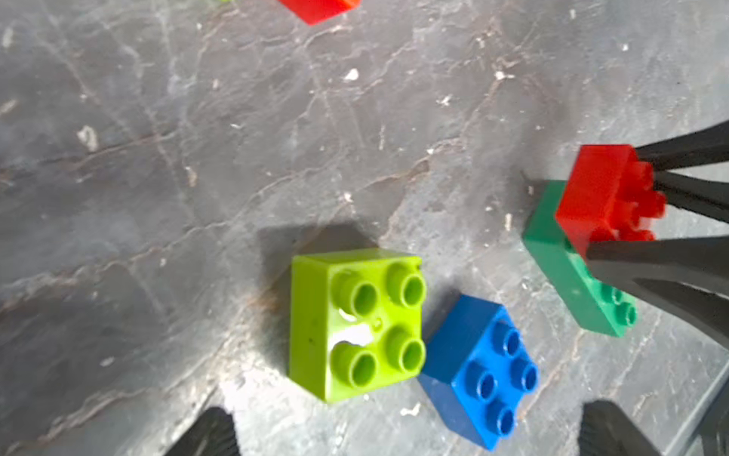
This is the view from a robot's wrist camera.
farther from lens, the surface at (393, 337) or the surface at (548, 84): The surface at (548, 84)
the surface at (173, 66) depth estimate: 5 inches
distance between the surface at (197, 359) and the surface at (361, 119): 3 inches
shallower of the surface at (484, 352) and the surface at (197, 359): The surface at (197, 359)
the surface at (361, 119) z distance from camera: 6 inches
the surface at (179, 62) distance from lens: 5 inches
